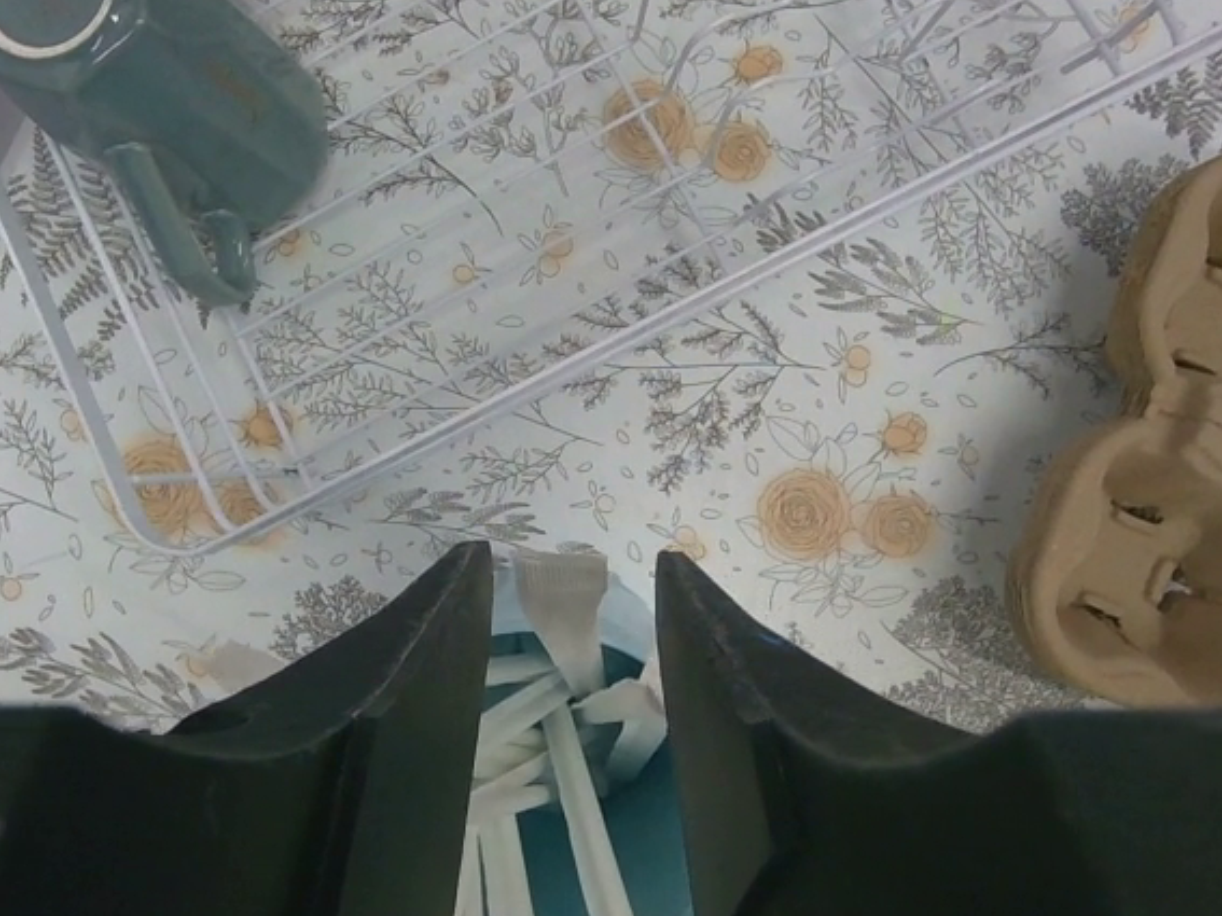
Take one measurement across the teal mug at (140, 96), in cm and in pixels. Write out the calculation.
Actual span ≈ 7.3 cm
Edge pixels: (77, 154), (240, 7)
Apparent span = sqrt((240 - 77)^2 + (154 - 7)^2) = 219 px
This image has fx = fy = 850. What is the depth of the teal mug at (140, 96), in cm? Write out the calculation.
Distance from the camera = focal length * actual span / apparent span = 850 * 7.3 / 219 = 28.3 cm
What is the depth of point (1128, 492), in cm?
33.5
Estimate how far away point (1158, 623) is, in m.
0.341
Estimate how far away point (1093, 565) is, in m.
0.345
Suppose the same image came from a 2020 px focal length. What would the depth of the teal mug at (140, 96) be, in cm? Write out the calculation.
Distance from the camera = focal length * actual span / apparent span = 2020 * 7.3 / 219 = 67.3 cm
